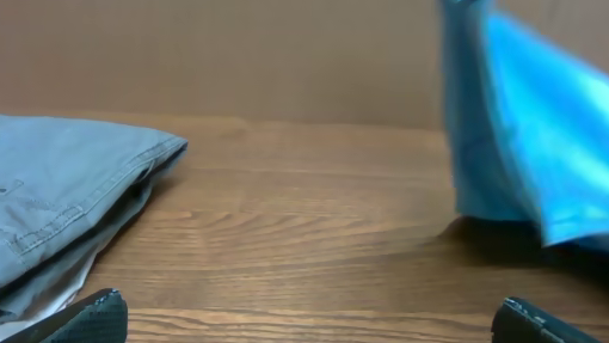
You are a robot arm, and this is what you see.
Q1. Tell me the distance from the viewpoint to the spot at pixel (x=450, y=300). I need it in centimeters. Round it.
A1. I'd estimate 31 centimeters.

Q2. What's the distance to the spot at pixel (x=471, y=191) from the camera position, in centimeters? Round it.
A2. About 33 centimeters.

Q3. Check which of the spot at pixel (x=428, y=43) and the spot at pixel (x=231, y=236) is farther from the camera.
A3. The spot at pixel (x=428, y=43), it's more distant.

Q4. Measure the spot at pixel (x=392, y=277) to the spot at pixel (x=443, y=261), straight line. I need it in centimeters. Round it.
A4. Roughly 6 centimeters.

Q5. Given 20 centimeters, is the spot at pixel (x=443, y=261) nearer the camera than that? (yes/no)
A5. No.

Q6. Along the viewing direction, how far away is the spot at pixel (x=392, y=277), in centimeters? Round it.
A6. About 33 centimeters.

